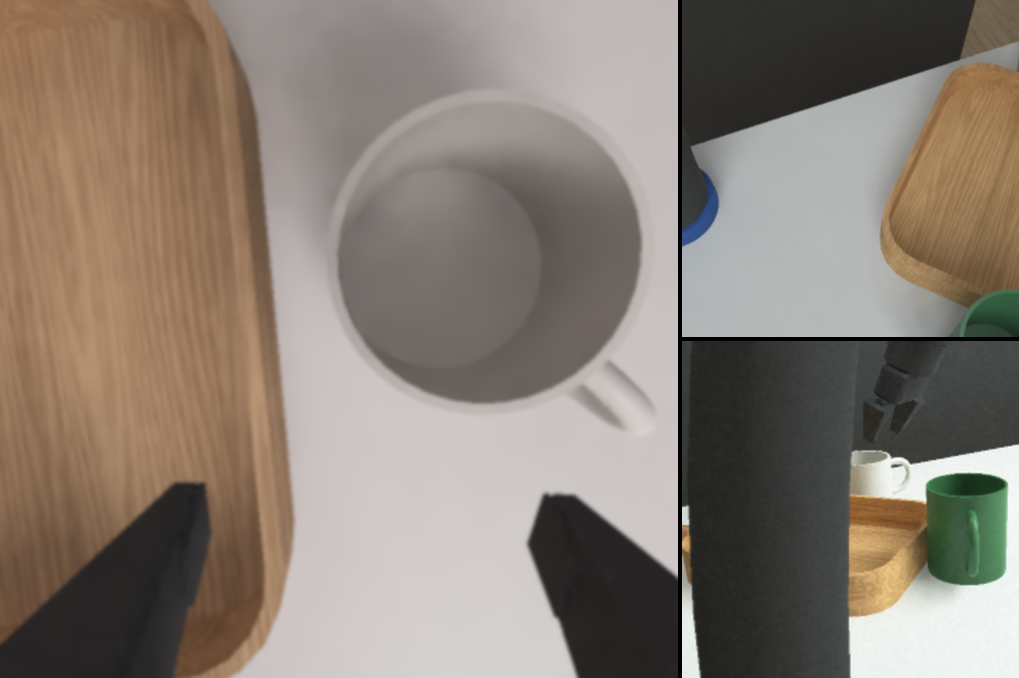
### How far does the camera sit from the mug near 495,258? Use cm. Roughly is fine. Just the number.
21

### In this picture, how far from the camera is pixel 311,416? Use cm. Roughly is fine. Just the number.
22

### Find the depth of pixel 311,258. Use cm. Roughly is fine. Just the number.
22

